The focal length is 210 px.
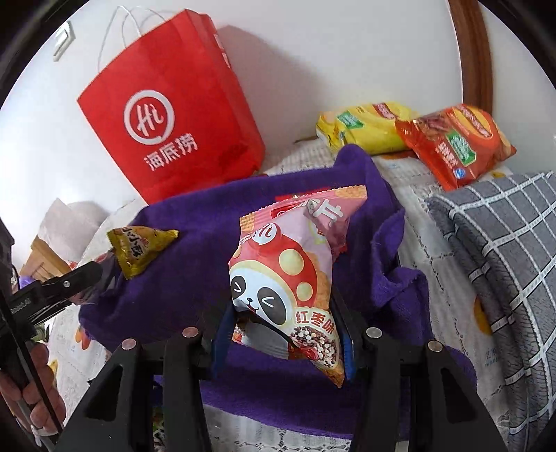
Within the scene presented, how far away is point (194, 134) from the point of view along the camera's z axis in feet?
0.81

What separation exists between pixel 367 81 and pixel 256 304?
0.40 m

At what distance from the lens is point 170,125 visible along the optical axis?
0.755ft

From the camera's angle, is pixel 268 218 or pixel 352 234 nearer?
pixel 268 218

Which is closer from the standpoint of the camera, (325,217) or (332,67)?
(325,217)

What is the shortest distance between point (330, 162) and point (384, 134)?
87mm

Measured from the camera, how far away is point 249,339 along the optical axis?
0.316ft

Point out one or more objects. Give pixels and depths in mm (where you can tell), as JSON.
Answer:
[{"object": "yellow bag", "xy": [365, 128], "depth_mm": 232}, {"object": "yellow triangular snack", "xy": [139, 248], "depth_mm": 213}, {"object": "grey checked cloth", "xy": [503, 261]}, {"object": "orange bag", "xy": [456, 145], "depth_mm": 161}, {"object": "pink panda snack bag", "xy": [291, 278], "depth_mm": 79}, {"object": "towel", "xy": [197, 232], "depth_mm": 244}]

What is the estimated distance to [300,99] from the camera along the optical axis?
0.32 meters

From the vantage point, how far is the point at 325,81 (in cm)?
29.1

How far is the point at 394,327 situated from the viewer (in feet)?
0.30

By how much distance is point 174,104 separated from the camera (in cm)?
21.0

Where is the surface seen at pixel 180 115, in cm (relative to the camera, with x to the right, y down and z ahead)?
(-13.1, -15.6, 22.2)

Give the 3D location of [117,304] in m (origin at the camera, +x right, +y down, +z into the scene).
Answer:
(-0.208, 0.087, 0.202)

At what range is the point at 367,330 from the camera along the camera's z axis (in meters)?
0.07

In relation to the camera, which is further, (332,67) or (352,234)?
(332,67)

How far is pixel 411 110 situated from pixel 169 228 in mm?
408

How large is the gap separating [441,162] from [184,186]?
0.35 meters
